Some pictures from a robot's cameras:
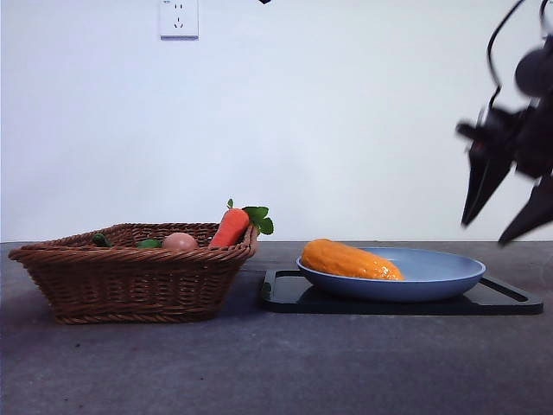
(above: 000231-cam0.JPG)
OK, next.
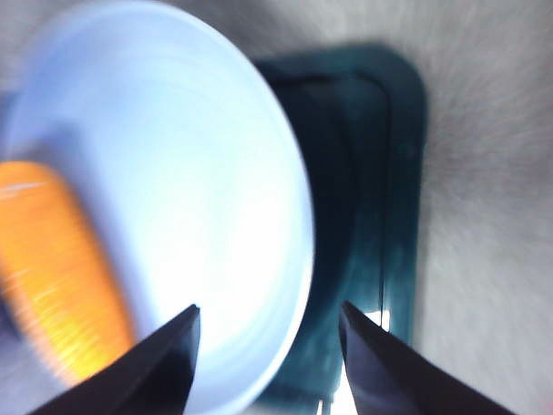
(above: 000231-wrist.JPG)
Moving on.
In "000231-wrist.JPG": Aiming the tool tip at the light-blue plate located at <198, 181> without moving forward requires thirty-five millimetres to the left and seventeen millimetres up.
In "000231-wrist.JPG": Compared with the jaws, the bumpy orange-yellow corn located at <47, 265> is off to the left.
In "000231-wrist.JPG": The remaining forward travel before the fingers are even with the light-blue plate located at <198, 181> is eighty-six millimetres.
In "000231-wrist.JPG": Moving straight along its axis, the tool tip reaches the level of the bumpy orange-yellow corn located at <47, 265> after seventy-six millimetres.
